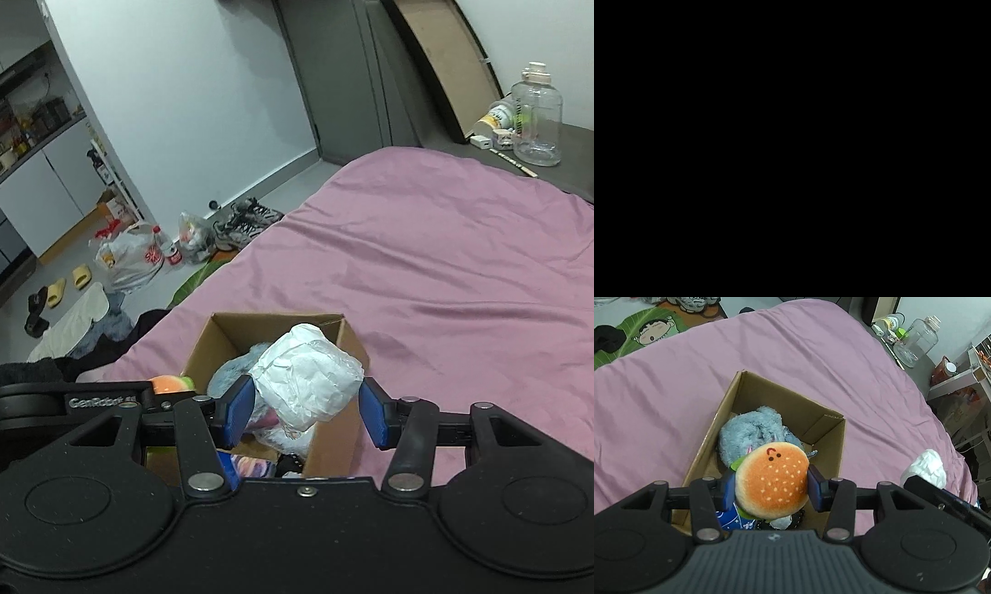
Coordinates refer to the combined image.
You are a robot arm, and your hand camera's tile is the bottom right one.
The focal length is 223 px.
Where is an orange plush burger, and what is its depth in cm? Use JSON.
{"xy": [772, 481], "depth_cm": 11.9}
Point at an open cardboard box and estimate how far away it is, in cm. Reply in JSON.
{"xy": [745, 394], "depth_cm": 28.4}
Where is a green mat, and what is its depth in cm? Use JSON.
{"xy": [650, 327], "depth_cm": 85.3}
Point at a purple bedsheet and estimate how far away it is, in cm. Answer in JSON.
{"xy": [791, 343], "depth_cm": 44.2}
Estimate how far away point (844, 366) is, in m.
0.466
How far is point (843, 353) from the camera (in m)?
0.488
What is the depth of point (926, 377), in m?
0.717
